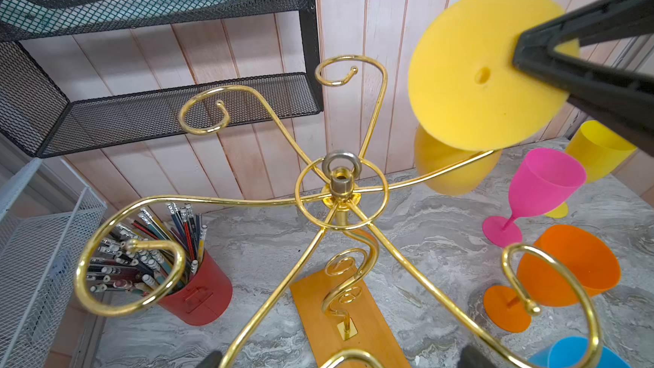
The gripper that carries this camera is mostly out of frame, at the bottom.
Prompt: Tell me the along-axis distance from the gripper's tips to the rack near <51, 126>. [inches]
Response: 10.5 inches

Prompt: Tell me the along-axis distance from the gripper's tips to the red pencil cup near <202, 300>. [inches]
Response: 9.0 inches

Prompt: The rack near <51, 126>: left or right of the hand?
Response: left

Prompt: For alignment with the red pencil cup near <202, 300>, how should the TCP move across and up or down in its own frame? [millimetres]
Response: left by 204 millimetres, down by 186 millimetres

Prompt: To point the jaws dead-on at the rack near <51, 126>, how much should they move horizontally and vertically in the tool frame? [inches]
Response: left by 13.8 inches, up by 1.7 inches

